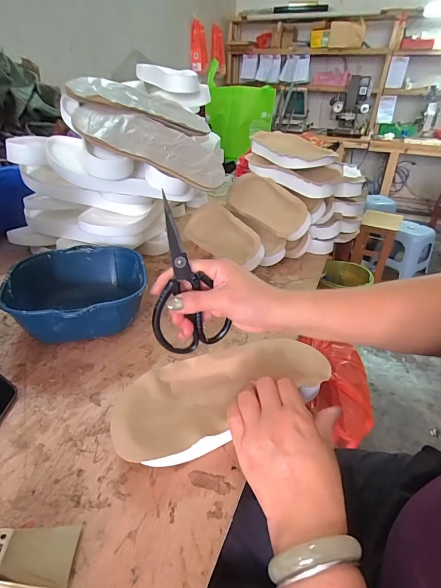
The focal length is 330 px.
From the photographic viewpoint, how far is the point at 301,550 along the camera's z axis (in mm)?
232

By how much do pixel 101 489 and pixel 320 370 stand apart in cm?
25.7

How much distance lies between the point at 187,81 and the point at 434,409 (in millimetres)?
1384

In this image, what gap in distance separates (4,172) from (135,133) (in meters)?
0.315

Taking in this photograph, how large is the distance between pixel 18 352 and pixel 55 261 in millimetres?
162

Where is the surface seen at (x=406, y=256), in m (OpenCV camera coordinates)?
(1.223, -0.243, 2.148)

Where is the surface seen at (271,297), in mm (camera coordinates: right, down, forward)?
(53, 3, 338)

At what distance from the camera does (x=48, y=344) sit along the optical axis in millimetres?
446

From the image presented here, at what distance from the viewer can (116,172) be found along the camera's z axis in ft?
1.671

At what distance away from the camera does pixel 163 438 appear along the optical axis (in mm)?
301

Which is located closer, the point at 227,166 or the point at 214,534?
the point at 214,534

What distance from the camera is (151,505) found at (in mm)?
279

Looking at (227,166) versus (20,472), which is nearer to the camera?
(20,472)

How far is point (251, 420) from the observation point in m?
0.297

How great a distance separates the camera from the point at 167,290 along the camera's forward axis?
0.336 metres

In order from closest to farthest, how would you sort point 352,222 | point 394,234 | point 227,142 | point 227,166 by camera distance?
point 352,222 → point 227,166 → point 227,142 → point 394,234

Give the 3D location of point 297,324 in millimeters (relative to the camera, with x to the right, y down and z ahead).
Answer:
(82, 32, 347)

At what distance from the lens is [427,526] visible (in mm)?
271

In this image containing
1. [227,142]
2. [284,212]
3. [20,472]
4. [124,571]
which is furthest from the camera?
[227,142]

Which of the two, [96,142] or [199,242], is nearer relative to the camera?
[96,142]

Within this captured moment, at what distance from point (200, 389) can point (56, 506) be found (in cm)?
16.5

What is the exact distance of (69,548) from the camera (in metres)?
0.246

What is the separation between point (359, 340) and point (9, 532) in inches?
13.73
